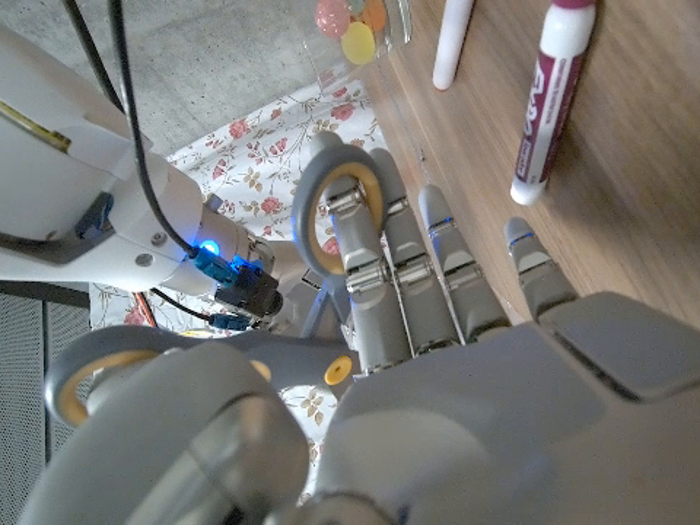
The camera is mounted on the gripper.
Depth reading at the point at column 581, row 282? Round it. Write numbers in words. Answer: seventeen centimetres
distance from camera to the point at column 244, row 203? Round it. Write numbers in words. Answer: ninety-four centimetres
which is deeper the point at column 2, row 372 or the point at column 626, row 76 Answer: the point at column 2, row 372
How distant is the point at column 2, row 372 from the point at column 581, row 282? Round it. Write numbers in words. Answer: one hundred eighty-five centimetres
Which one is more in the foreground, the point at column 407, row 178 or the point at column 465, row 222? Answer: the point at column 465, row 222
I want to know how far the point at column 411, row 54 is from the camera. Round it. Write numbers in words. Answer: thirty-five centimetres
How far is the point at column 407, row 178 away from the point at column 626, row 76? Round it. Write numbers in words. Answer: fifty-seven centimetres
